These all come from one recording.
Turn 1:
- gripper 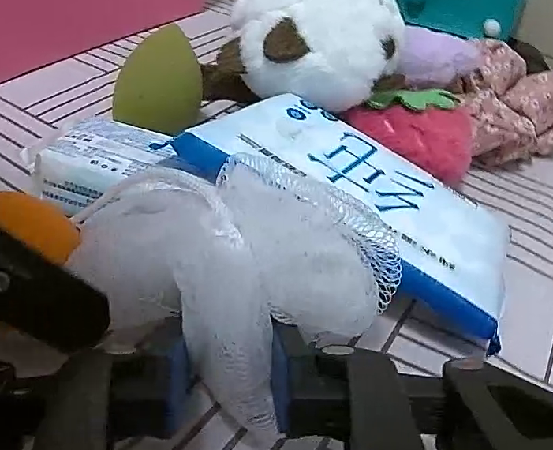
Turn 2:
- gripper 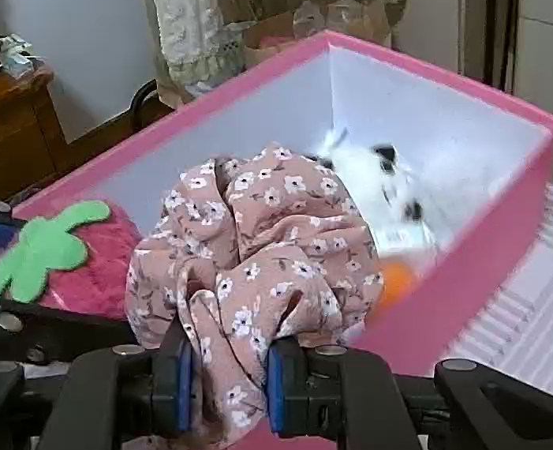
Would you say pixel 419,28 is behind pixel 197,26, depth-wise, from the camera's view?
Yes.
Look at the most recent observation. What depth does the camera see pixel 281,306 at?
Approx. 126 mm.
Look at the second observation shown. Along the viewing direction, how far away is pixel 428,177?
Approx. 395 mm.
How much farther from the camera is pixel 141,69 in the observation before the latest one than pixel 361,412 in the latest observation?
167 mm.
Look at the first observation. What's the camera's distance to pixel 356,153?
Approx. 229 mm.
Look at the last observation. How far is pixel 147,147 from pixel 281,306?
Approx. 275 mm.
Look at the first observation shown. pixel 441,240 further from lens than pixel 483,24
No.
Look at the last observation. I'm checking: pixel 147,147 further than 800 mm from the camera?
No.
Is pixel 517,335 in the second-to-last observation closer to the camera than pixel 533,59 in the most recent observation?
Yes.
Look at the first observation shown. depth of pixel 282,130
Approx. 226 mm.
